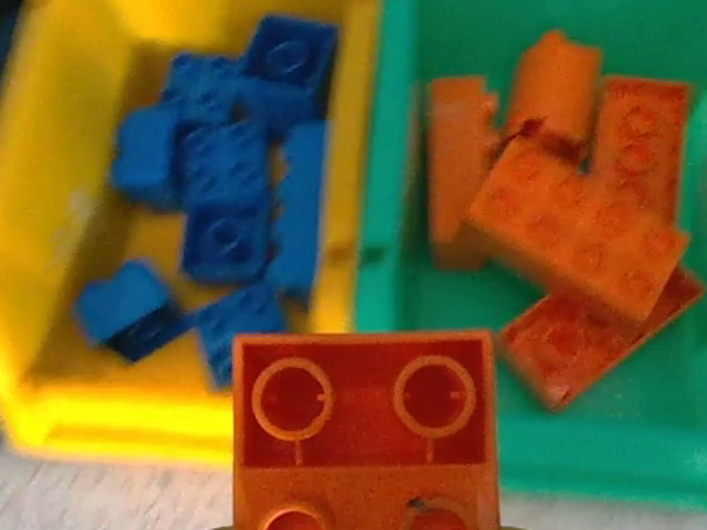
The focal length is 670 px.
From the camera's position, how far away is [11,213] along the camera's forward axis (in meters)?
0.211

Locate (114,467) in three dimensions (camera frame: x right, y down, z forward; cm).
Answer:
(-9.1, 7.7, 24.9)

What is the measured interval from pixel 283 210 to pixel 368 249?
67 millimetres

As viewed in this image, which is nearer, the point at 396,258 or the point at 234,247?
the point at 396,258

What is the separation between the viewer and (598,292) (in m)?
0.202

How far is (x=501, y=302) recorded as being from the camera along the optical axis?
247 mm

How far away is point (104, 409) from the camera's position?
0.211m

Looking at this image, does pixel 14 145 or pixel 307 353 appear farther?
pixel 14 145

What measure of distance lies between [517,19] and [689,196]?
0.089m

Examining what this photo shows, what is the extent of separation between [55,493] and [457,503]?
0.740 ft

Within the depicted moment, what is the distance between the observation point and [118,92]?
0.270m

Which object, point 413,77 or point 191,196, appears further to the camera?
point 191,196

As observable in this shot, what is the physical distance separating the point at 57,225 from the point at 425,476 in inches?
7.75

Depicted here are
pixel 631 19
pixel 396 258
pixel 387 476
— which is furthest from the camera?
pixel 631 19

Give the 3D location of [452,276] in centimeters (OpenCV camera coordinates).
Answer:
(3.7, 0.5, 25.3)

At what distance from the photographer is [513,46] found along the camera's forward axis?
261mm

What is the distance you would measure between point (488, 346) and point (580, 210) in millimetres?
144

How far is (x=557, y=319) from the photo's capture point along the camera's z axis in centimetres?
22.2

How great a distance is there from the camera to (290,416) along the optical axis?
7.9cm

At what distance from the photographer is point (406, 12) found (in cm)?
20.8

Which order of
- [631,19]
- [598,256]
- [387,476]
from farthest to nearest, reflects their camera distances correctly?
[631,19]
[598,256]
[387,476]

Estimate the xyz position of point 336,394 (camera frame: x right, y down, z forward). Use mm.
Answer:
(-2, 16, 79)

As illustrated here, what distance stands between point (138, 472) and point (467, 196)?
15.8 cm
